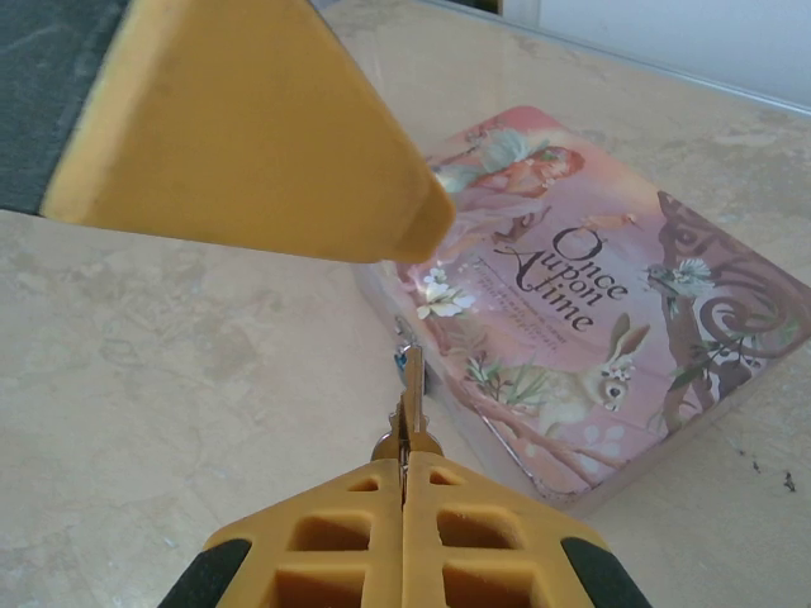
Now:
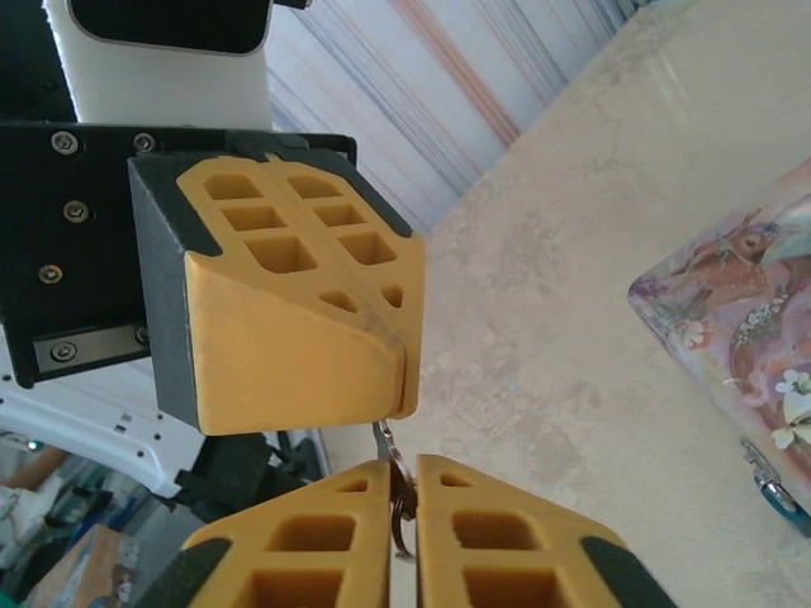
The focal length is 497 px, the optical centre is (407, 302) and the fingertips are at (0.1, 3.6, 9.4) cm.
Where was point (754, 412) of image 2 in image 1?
[407, 295]
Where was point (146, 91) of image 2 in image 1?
out of view
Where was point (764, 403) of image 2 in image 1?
[415, 289]
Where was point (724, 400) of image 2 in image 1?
[389, 287]
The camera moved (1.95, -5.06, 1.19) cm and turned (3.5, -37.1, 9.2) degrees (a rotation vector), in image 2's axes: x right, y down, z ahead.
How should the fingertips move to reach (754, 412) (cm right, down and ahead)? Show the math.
Match in image 1: (407, 295)
Lens distortion: small
Without the rotation = (407, 295) rotated by (-3.5, 37.1, -9.2) degrees = (783, 297)
Shift in y = 297 - 412 = -115 px
Pixels from centre = 297 - 302 = -5 px
Depth = (focal length × move down - pixels from centre × move ahead) / shift = (497 × (-5.06) - (-5) × 1.19) / (-115) = (-2514.82 - (-5.95)) / (-115) = -2508.87 / (-115) = 21.8 cm
Right of the camera ≈ 15.5 cm
Down from the camera ≈ 4.9 cm
Offset = (right, down, depth) - fingertips = (15.5, 4.9, 21.8) - (0.1, 3.6, 9.4) = (15.4, 1.3, 12.4) cm
Between the fingers? no
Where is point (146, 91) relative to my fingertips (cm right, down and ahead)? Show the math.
Match in image 1: out of view, so can't triangulate
Depth ≈ 11.8 cm
Right of the camera = (x - centre x) × depth / focal length = (146 - 407) × 11.8 / 497 = -6.2 cm
Down from the camera = (y - centre y) × depth / focal length = (91 - 302) × 11.8 / 497 = -5.0 cm
Offset = (right, down, depth) - fingertips = (-6.2, -5.0, 11.8) - (0.1, 3.6, 9.4) = (-6.3, -8.6, 2.4) cm
Between the fingers? no
